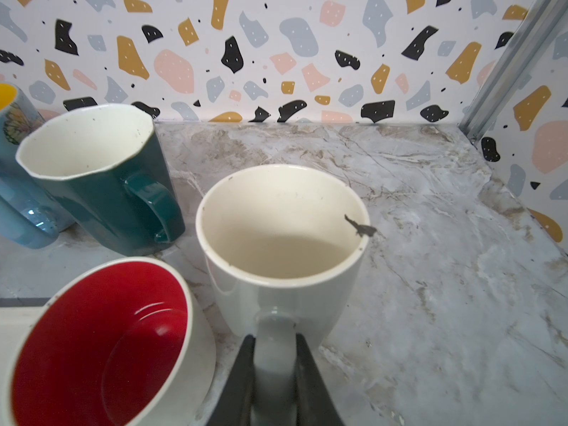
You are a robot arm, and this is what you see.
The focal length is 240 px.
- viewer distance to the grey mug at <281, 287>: 8.3 cm.
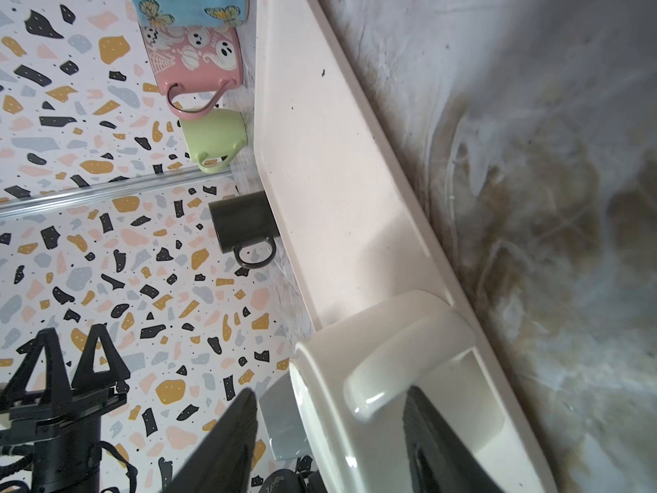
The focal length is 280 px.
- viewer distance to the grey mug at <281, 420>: 25.2 cm.
